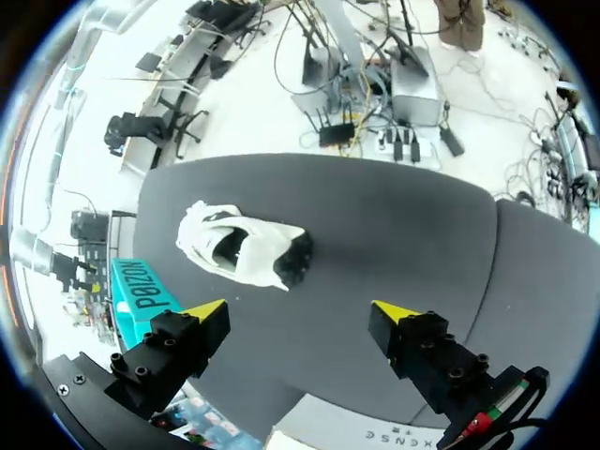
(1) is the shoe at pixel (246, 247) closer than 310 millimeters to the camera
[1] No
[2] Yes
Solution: [2] Yes
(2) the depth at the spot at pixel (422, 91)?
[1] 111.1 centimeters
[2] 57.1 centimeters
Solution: [2] 57.1 centimeters
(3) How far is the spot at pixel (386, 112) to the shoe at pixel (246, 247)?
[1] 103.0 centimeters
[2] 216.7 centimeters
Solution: [1] 103.0 centimeters
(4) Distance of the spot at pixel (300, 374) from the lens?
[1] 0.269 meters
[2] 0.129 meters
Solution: [1] 0.269 meters
